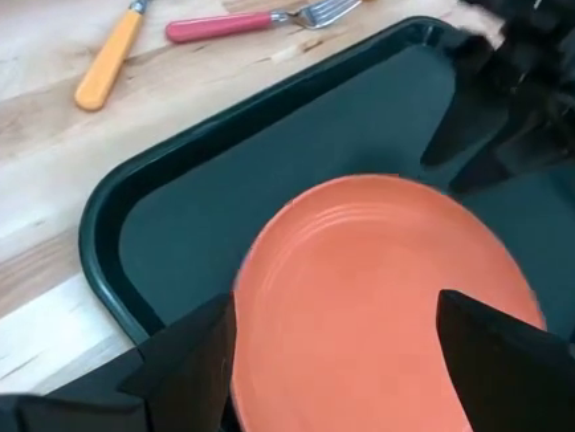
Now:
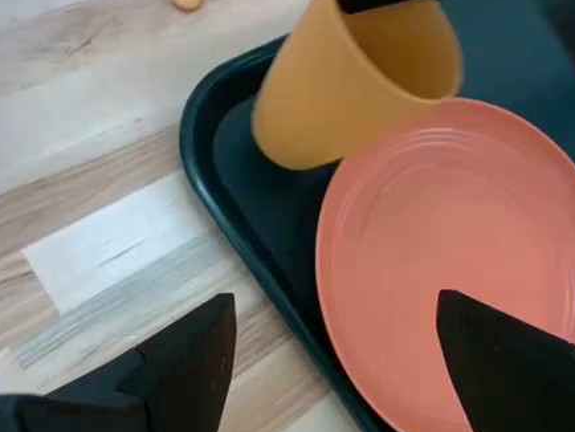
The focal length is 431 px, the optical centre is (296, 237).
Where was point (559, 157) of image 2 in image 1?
[469, 221]
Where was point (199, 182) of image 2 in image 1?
[100, 284]
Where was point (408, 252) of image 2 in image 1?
[331, 331]
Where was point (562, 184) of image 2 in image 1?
[476, 247]
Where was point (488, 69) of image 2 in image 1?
[398, 141]
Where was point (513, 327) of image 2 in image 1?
on the gripper
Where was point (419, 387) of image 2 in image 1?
out of view
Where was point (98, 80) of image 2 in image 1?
out of view
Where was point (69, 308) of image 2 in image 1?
out of view
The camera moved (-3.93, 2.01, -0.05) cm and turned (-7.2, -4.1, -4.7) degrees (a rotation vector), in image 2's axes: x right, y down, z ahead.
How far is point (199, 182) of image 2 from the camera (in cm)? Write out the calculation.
Same point in image 1: (100, 284)
Lens distortion: small
Corrected for the turn = (100, 284) rotated by (7.2, 4.1, 4.7) degrees = (136, 215)
Disparity in x = 136 - 199 = -63 px
Pixels from centre = 136 - 296 = -160 px
Depth = (focal length * move right - pixels from centre * move ahead) / disparity = (431 * (-3.93) - (-160) * (-0.05)) / (-63) = (-1693.83 - 8) / (-63) = -1701.83 / (-63) = 27.0 cm
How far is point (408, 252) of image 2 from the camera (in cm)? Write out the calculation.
Same point in image 1: (331, 331)
Lens distortion: small
Corrected for the turn = (331, 331) rotated by (7.2, 4.1, 4.7) degrees = (356, 280)
Disparity in x = 356 - 408 = -52 px
Pixels from centre = 356 - 296 = 60 px
Depth = (focal length * move right - pixels from centre * move ahead) / disparity = (431 * (-3.93) - 60 * (-0.05)) / (-52) = (-1693.83 - (-3)) / (-52) = -1690.83 / (-52) = 32.5 cm
